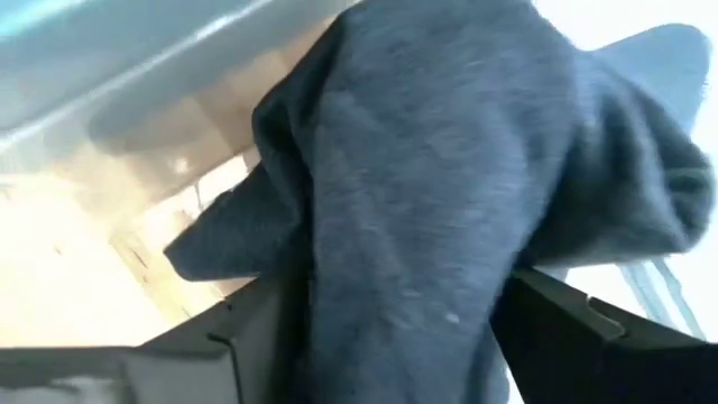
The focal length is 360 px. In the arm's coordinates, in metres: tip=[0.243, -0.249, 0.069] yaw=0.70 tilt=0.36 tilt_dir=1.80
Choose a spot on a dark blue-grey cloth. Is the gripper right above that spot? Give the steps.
Dark blue-grey cloth: pixel (450, 213)
Going straight down, the gripper lands at: (398, 265)
Error right in the image ≈ 0.002 m
Error up in the image ≈ 0.018 m
Image right, in the arm's axes = (cos(yaw), sin(yaw)) = (cos(0.70), sin(0.70)) = (0.765, 0.644)
Image up, in the arm's axes = (-sin(yaw), cos(yaw)) = (-0.644, 0.765)
Move = error right * image right + error up * image up = 0.002 * (0.765, 0.644) + 0.018 * (-0.644, 0.765) = (-0.010, 0.015) m
Goal = tip + move = (0.243, -0.249) + (-0.010, 0.015) = (0.233, -0.234) m
Length of the move = sqrt((-0.010)^2 + 0.015^2) = 0.018 m
Lined up (within 0.02 m)? 0.018 < 0.02, so yes
